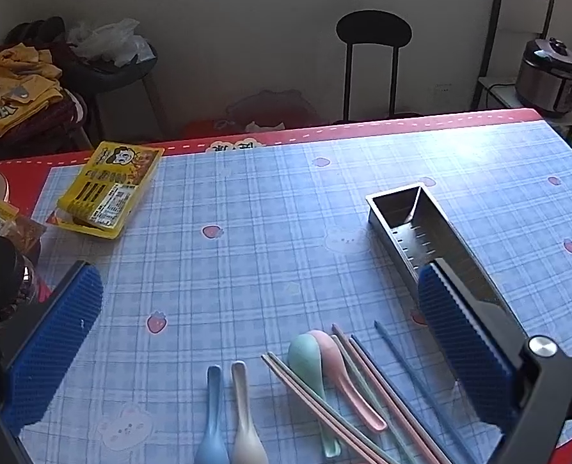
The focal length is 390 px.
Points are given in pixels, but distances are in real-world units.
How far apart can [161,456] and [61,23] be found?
1254 millimetres

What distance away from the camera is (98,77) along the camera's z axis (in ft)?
3.071

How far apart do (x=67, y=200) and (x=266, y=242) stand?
12.02 inches

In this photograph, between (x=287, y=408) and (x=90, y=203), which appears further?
(x=90, y=203)

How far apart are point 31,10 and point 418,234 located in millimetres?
1375

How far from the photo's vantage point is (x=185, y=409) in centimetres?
39.2

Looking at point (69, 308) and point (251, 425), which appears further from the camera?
point (251, 425)

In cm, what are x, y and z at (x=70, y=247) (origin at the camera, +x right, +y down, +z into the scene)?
(-32.3, 3.4, 53.3)

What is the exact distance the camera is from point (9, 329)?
2.99 inches

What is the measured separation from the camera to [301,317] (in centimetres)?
47.3

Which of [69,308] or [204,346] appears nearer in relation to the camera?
[69,308]

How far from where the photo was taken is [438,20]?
129.5cm

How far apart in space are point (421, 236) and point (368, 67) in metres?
1.056

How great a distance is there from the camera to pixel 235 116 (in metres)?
1.392

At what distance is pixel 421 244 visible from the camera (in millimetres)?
540

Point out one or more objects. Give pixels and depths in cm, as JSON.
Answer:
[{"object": "green spoon", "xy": [309, 376], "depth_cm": 40.2}, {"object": "beige spoon", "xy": [247, 440], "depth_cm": 36.0}, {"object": "blue spoon", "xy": [212, 440], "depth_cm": 36.1}, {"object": "pink spoon", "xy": [341, 378], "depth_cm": 40.9}]

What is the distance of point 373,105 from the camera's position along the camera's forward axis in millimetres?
1525

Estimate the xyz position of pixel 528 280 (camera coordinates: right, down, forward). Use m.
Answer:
(0.345, 0.085, 0.487)
